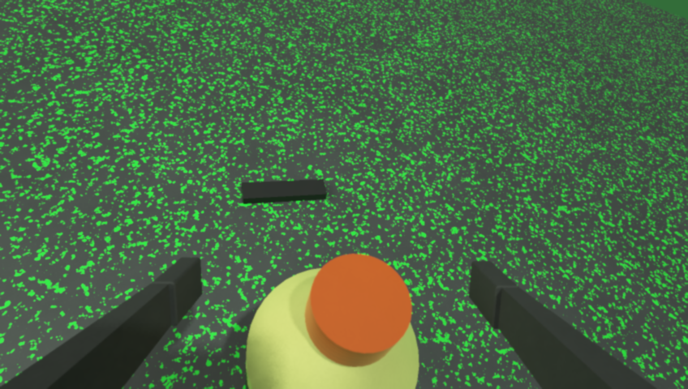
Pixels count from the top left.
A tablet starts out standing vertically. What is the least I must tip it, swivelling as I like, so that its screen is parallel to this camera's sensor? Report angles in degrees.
Approximately 49°.
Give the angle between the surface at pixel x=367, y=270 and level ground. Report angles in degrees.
Approximately 0°.
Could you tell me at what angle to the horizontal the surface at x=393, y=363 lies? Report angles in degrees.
Approximately 55°.
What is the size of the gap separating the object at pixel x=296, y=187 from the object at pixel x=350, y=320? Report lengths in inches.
Approximately 4.2 inches.
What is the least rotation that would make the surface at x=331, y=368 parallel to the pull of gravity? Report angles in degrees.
Approximately 35°.
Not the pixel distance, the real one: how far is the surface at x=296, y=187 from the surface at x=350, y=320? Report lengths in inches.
Approximately 7.9 inches.
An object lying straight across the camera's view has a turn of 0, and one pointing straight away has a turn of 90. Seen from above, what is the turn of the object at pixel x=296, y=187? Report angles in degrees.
Approximately 13°.
